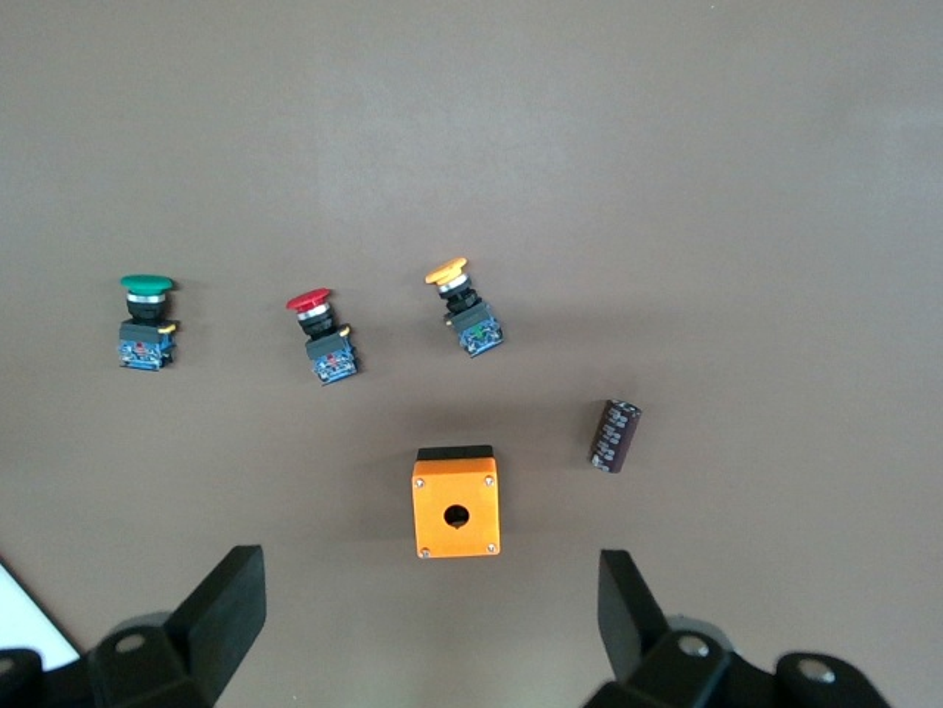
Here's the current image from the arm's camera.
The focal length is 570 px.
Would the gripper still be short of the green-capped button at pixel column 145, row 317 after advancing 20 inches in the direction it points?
No
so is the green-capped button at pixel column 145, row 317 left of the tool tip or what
Yes
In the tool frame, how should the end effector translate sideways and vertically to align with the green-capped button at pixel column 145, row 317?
Left by 10.6 inches, up by 2.2 inches
